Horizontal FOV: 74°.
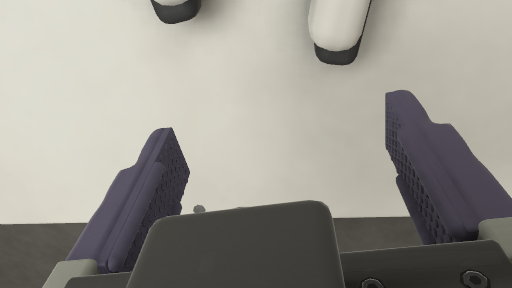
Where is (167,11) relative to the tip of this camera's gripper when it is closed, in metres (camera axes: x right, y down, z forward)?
(-0.075, -0.093, 0.091)

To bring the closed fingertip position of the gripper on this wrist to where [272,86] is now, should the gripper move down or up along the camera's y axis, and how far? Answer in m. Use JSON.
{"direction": "up", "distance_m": 0.052}

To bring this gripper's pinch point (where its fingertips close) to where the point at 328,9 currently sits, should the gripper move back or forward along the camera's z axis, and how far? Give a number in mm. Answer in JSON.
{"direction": "forward", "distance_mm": 78}

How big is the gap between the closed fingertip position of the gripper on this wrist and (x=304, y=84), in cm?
17.9

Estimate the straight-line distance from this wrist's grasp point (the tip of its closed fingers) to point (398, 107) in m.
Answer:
0.053

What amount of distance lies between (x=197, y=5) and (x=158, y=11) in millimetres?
29

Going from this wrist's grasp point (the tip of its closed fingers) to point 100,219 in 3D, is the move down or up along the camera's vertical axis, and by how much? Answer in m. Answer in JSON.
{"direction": "down", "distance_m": 0.029}

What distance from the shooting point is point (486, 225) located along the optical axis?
79mm

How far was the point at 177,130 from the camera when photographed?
36.3cm

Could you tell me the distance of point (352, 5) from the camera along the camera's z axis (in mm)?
232

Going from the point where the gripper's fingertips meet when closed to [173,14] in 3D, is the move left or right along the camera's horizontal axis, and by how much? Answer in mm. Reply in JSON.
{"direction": "left", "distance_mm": 71}

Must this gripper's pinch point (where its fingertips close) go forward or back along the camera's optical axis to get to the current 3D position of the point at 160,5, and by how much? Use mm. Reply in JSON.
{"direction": "forward", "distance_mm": 89}

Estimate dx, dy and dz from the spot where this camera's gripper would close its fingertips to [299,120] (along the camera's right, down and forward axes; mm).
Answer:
(34, -20, 190)

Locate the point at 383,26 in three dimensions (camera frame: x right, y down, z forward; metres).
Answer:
(0.109, -0.100, 0.290)

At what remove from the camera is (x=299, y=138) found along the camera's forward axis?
361 millimetres

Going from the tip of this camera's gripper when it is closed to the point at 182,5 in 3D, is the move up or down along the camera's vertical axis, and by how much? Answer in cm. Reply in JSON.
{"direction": "up", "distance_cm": 9.7}

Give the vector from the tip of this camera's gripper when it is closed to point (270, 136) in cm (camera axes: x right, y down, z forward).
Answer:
(0.5, -0.4, 20.4)

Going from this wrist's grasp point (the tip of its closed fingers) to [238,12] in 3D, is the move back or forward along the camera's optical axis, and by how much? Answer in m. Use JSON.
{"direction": "forward", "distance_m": 0.131}
